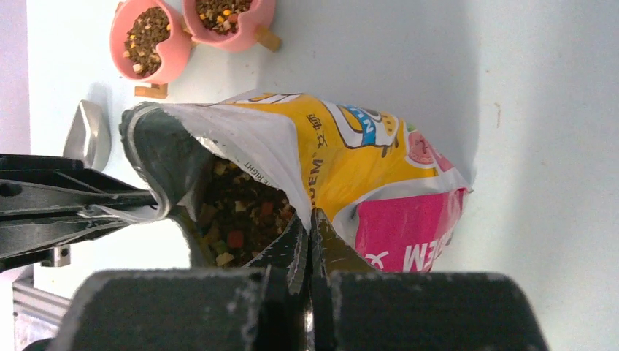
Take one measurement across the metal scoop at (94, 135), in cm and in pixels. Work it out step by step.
Real size ≈ 7.4 cm
Endpoints: (70, 128), (110, 141)
Size in pixels = √((110 - 70)² + (141 - 128)²) = 42 px
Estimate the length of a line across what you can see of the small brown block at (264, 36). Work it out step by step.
Real size ≈ 4.0 cm
Endpoints: (256, 30), (279, 47)
Size in pixels = √((279 - 256)² + (47 - 30)²) = 29 px
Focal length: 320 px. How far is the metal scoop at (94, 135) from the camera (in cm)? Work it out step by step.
Depth = focal length × real size / size in pixels = 320 × 7.4 / 42 = 56.4 cm
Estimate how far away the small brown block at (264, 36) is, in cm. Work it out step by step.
Depth = focal length × real size / size in pixels = 320 × 4.0 / 29 = 44.1 cm
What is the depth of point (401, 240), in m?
0.218
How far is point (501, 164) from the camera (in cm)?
35.8
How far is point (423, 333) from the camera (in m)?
0.030
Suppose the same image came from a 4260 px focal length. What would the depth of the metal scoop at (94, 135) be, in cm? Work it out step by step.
Depth = focal length × real size / size in pixels = 4260 × 7.4 / 42 = 750.6 cm
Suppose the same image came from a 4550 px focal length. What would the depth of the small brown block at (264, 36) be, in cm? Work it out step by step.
Depth = focal length × real size / size in pixels = 4550 × 4.0 / 29 = 627.6 cm
